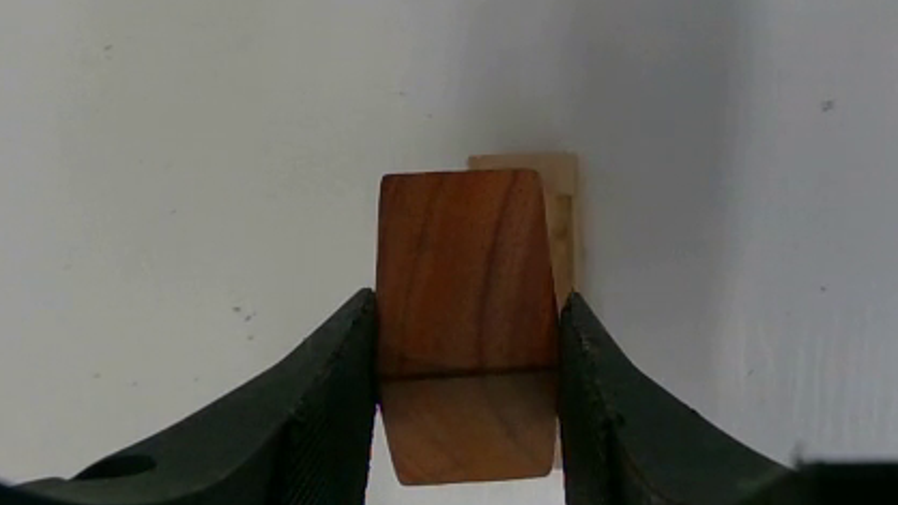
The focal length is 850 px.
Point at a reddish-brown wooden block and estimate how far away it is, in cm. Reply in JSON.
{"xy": [467, 293], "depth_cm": 14.4}
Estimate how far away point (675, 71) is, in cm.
27.6
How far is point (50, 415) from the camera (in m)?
0.307
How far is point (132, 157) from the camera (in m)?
0.304
